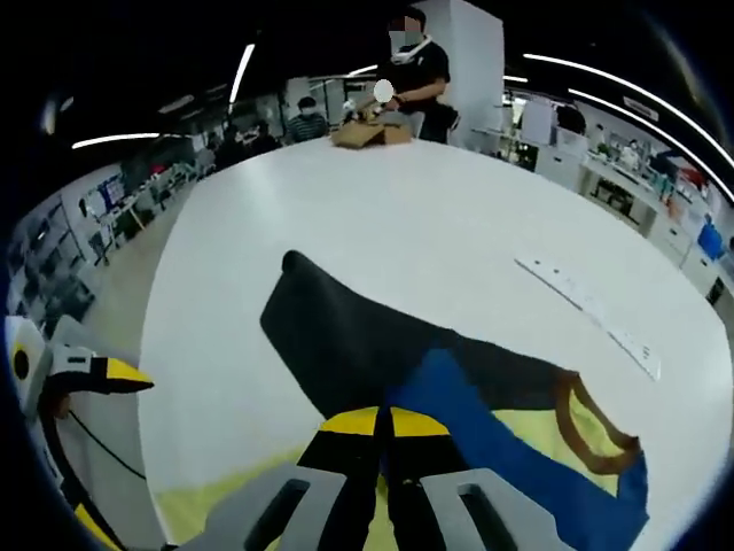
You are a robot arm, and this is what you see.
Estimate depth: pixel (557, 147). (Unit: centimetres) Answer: 136.4
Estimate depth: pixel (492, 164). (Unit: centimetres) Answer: 72.0
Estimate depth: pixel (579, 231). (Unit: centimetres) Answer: 39.2
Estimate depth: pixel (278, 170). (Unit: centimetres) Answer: 81.4
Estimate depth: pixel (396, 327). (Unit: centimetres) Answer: 25.2
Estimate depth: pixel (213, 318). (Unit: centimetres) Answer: 27.7
